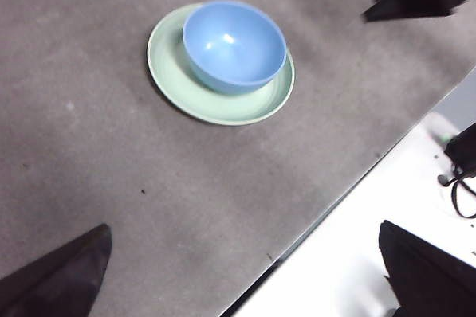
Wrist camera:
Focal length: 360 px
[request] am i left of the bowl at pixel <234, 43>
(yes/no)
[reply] no
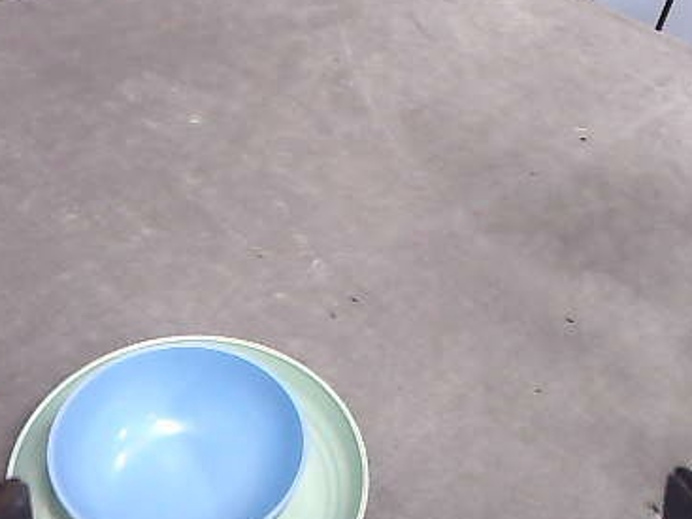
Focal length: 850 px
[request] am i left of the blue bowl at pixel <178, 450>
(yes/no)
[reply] no
